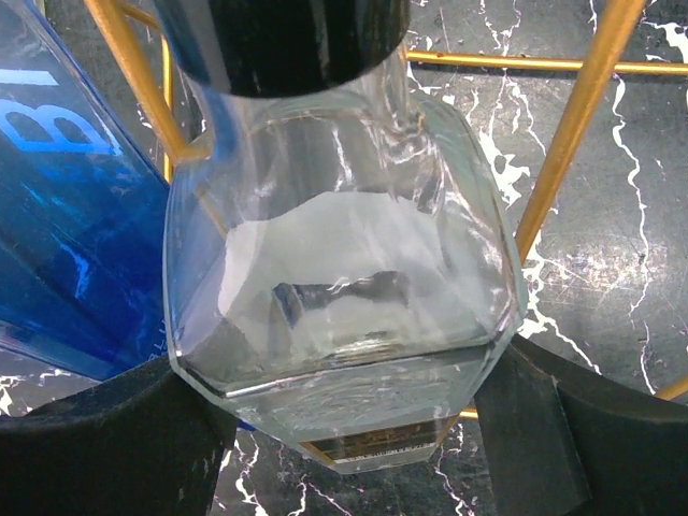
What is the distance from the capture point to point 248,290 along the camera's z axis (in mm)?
82

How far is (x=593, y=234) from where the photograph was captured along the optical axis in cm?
23.7

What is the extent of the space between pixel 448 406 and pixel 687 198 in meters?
0.195

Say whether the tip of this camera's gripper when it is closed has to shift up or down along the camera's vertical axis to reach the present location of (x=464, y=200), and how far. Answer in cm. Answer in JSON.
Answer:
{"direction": "up", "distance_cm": 2.9}

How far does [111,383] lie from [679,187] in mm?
259

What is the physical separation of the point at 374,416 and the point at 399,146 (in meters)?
0.071

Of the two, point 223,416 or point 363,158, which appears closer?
point 363,158

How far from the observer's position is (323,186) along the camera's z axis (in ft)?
0.249

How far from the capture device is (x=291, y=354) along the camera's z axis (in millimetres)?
85

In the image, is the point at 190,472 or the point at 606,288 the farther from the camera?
the point at 606,288

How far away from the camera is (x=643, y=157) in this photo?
0.225 meters

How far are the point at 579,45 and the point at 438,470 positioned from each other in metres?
0.249

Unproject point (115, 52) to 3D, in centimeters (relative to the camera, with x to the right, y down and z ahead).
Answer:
(-4.1, -3.7, 8.6)

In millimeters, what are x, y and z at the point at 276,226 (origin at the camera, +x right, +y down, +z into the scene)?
(-11, -5, 78)

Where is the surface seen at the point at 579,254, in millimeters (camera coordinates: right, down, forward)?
(125, -2, 240)

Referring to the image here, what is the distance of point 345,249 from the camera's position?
0.261 ft

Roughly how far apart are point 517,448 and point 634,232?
18.2 cm

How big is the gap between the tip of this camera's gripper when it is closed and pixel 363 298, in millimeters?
69

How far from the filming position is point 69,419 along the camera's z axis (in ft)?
0.219

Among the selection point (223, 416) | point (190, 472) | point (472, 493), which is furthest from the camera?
point (472, 493)

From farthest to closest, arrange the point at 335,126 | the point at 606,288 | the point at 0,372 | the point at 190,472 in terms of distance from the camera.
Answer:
the point at 0,372 → the point at 606,288 → the point at 190,472 → the point at 335,126

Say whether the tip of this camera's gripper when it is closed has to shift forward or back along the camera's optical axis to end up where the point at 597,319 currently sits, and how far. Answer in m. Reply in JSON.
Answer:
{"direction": "forward", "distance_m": 0.097}

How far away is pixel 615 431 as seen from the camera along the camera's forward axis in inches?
2.40

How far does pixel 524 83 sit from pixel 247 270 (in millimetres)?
203

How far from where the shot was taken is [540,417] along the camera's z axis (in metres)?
0.087

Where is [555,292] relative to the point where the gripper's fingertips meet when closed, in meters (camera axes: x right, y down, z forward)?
(0.115, 0.000, 0.098)

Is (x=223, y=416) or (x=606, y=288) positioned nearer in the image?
(x=223, y=416)
